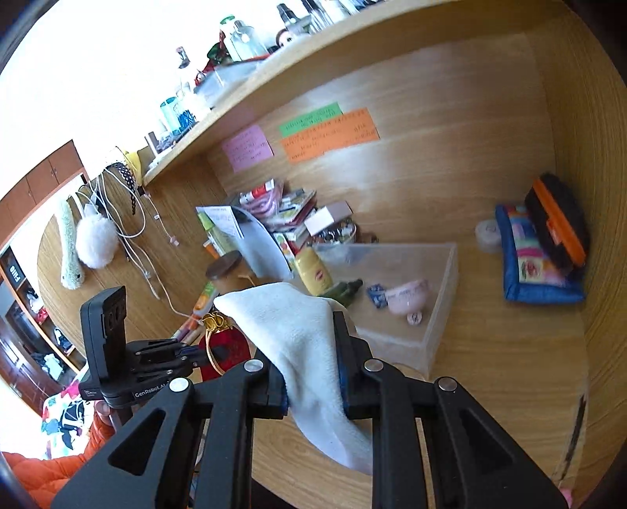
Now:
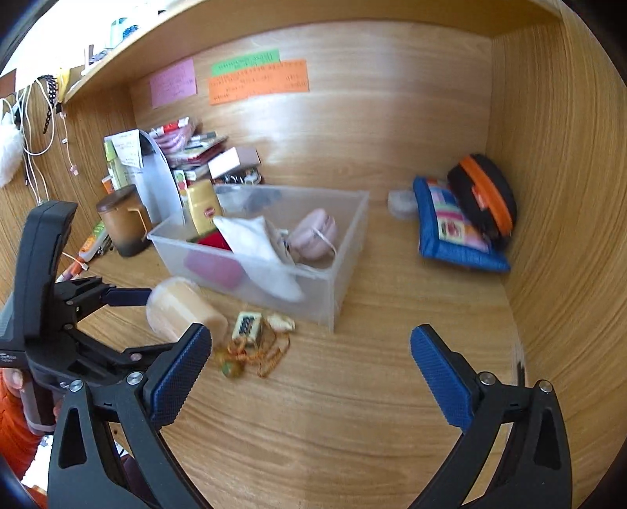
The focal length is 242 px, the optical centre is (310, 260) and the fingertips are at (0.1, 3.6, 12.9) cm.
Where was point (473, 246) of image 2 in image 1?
[551, 283]
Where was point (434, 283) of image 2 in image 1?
[519, 322]
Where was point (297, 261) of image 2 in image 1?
[398, 319]
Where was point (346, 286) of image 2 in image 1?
[441, 335]
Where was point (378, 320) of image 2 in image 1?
[470, 365]
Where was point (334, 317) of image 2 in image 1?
[429, 368]
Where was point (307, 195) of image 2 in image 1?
[400, 251]
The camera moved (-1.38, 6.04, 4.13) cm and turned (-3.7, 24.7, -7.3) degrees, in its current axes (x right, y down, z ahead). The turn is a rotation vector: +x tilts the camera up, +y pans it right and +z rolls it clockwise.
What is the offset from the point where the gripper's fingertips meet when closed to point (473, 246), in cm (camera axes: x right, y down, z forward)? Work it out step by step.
In image 1: (551, 283)
Lens distortion: too large to triangulate
Depth by eye ≈ 24.6 cm
Right of the camera ≈ 19.9 cm
Down from the camera ≈ -1.7 cm
From the fingertips = (right, down, depth) - fingertips = (19.9, -1.7, 24.6) - (0.1, 3.6, 12.9) = (19.8, -5.3, 11.7) cm
Between the fingers? no
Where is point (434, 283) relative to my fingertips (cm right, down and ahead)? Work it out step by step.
In image 1: (519, 322)
Lens distortion: too large to triangulate
Depth by eye ≈ 27.5 cm
Right of the camera ≈ 15.7 cm
Down from the camera ≈ 2.8 cm
From the fingertips = (right, down, depth) - fingertips = (15.7, 2.8, 27.5) - (0.1, 3.6, 12.9) = (15.6, -0.8, 14.6) cm
Between the fingers? no
